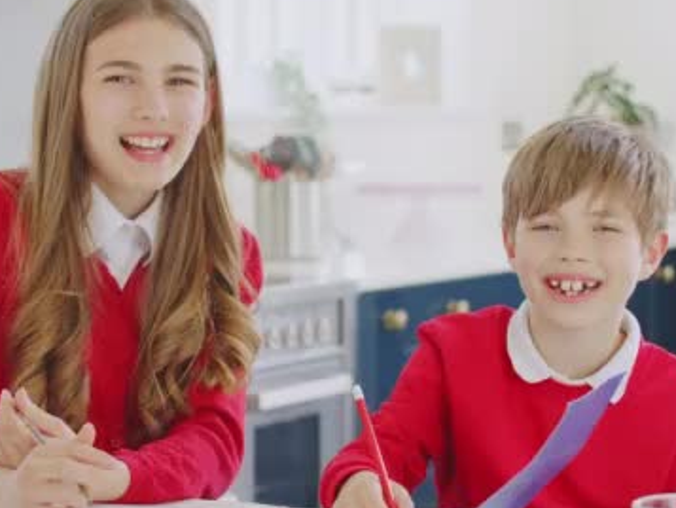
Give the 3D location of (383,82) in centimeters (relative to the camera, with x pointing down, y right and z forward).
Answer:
(-46, 12, 538)

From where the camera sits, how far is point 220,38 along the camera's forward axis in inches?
189

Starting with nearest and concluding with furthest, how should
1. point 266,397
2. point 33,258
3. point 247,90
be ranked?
point 33,258 → point 266,397 → point 247,90

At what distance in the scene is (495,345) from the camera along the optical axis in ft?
7.22

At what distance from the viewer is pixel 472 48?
5.70 m

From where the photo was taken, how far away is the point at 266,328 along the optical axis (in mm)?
3915

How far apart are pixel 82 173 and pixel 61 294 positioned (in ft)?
0.53

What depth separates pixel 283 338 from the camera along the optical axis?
3.97 m

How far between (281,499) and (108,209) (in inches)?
77.6

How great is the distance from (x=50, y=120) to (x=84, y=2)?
0.42 feet

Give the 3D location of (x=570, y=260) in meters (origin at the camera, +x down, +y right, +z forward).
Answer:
(0.01, 0.24, 2.09)

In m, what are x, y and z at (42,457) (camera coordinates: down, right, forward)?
(0.18, -0.27, 1.82)

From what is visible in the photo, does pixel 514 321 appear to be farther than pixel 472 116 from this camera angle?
No

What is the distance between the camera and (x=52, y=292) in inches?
81.1

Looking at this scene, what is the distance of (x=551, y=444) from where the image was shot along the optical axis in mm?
1670

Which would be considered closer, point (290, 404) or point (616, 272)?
point (616, 272)

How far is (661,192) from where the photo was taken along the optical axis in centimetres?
214

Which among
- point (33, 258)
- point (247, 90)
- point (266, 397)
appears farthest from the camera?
point (247, 90)

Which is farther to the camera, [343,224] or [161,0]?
[343,224]

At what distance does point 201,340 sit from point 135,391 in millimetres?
95

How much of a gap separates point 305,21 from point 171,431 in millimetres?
3198

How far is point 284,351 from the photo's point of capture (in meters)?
3.98

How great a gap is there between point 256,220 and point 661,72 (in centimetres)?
196
